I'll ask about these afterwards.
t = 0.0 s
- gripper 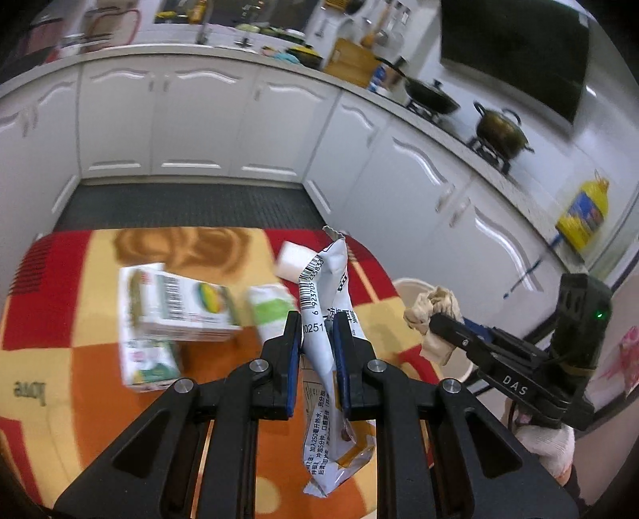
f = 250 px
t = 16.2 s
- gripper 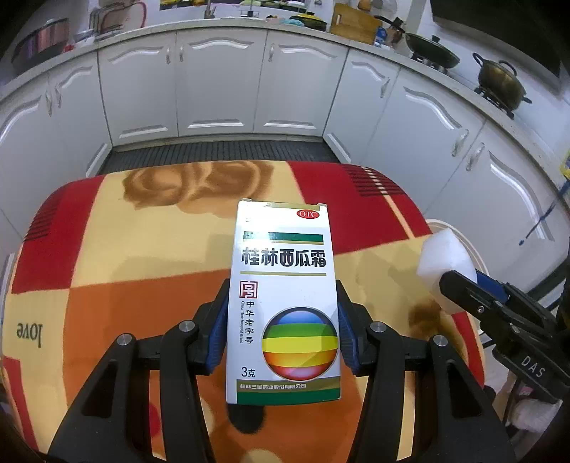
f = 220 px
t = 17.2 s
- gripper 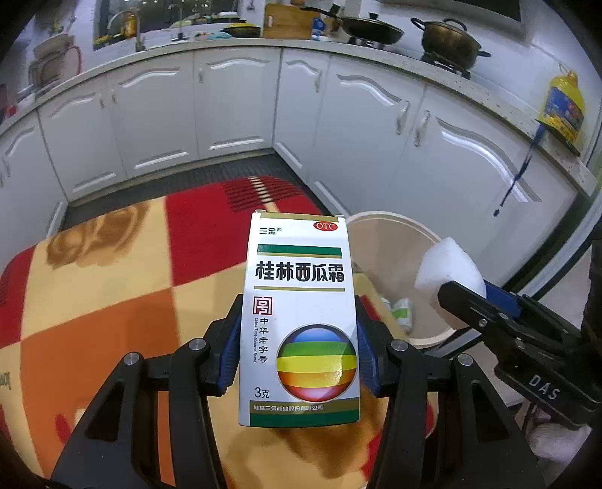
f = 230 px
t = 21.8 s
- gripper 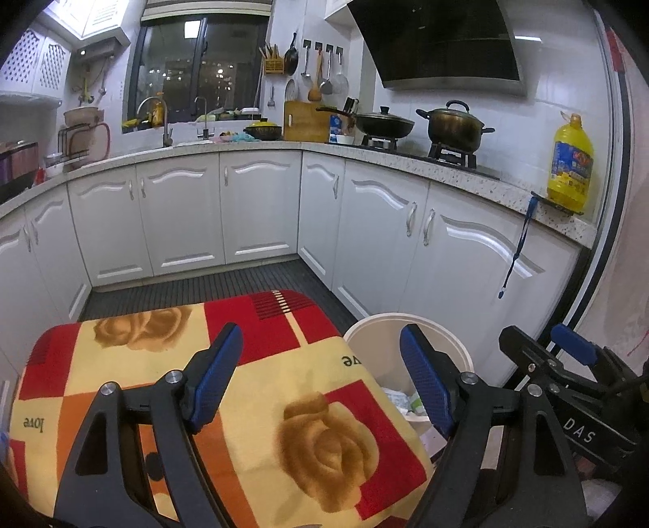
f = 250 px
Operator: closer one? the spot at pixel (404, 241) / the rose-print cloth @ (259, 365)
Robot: The rose-print cloth @ (259, 365).
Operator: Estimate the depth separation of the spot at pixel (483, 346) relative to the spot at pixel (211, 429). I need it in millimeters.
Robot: Approx. 318 mm.
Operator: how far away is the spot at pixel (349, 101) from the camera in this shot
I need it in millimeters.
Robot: Approx. 1350 mm.
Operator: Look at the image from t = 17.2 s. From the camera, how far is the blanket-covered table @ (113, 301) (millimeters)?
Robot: Approx. 175 mm.
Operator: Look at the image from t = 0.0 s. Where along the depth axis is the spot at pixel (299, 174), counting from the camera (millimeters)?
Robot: Approx. 1452 mm.
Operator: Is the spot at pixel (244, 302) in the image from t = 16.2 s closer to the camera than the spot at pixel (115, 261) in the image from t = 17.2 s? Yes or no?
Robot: Yes.
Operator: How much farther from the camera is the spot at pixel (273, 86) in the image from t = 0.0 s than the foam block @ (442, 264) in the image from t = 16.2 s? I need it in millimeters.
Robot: 847 mm.
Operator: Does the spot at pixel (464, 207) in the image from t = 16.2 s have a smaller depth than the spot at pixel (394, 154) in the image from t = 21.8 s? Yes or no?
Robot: Yes.
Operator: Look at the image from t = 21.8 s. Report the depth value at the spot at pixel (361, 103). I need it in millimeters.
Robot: Approx. 1427 mm.
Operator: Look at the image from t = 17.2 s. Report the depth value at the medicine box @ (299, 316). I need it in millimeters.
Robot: Approx. 95 mm.
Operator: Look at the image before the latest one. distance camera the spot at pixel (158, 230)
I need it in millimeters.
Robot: Approx. 244 mm.
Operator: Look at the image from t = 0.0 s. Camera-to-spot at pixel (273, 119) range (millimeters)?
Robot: Approx. 1114 mm.
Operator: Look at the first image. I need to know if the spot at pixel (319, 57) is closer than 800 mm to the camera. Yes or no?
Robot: No.
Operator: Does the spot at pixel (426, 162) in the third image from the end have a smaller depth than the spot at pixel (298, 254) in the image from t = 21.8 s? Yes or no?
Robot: Yes.
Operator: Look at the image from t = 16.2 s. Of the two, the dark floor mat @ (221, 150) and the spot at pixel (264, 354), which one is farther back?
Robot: The dark floor mat @ (221, 150).
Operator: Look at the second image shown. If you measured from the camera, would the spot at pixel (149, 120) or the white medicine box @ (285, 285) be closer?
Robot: The white medicine box @ (285, 285).
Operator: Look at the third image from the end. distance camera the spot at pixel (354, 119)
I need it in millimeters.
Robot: Approx. 1000 mm.
